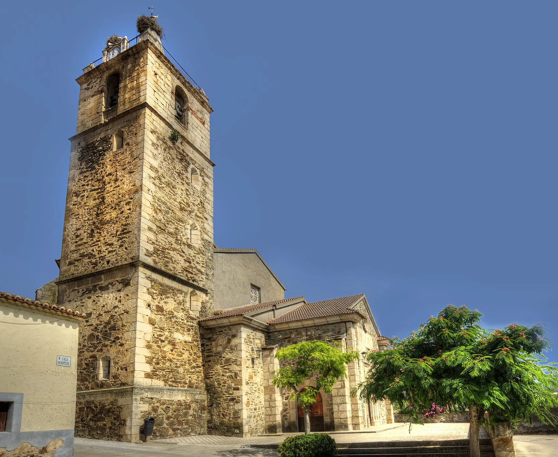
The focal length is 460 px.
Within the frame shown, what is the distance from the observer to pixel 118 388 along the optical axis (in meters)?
15.2

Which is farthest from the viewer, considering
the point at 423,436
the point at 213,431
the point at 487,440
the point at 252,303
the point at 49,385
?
the point at 252,303

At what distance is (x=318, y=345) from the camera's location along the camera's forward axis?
13.7m

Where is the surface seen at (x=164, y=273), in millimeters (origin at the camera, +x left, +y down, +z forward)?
(4404, 1729, 17812)

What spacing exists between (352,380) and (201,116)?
48.5 ft

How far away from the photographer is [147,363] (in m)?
15.9

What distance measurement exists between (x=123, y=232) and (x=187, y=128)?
6.91 m

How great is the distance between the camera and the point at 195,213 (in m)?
21.1

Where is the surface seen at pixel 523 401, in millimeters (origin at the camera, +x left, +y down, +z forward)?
(-5238, 3699, 9860)

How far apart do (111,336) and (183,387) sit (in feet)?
10.8

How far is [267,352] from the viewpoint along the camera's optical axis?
64.6ft

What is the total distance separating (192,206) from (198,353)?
6.50 metres

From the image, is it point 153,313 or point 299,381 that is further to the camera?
point 153,313

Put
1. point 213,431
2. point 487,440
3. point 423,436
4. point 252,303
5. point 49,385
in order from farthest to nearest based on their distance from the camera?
1. point 252,303
2. point 213,431
3. point 423,436
4. point 487,440
5. point 49,385

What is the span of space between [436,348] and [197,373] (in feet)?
33.5

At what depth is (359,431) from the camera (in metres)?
17.3

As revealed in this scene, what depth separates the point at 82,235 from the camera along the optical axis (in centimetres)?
1892

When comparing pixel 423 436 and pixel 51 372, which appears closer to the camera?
pixel 51 372

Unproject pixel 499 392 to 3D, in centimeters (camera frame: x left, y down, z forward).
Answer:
(-467, 347, 974)

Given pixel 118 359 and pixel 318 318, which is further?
pixel 318 318

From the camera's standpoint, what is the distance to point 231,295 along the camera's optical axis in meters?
23.2

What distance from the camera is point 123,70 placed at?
2092cm

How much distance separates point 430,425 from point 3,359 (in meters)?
18.0
